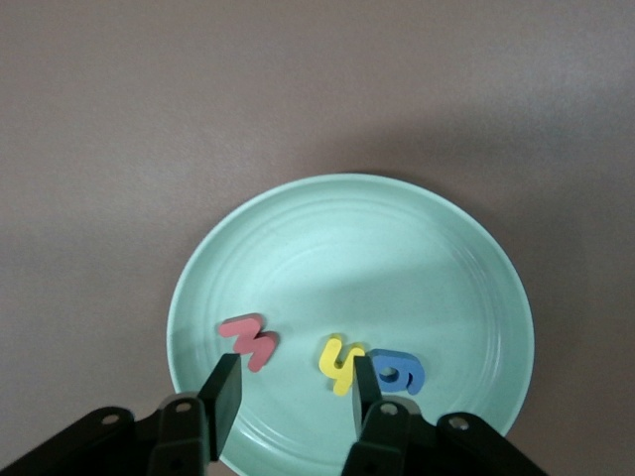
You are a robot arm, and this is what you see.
How far must the jaws travel forward to reach the level of the green plate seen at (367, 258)? A rough figure will do. Still 6 cm.
What's the horizontal offset of the green plate from the tool tip in this view? A rough figure will do. Around 4 cm to the right.
